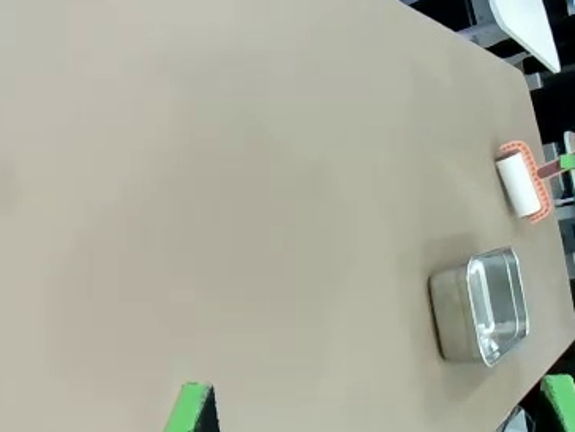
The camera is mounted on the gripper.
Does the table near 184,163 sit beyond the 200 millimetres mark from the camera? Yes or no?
Yes.

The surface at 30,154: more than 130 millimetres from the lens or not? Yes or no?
Yes.

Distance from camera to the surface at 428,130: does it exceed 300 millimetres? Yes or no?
Yes.

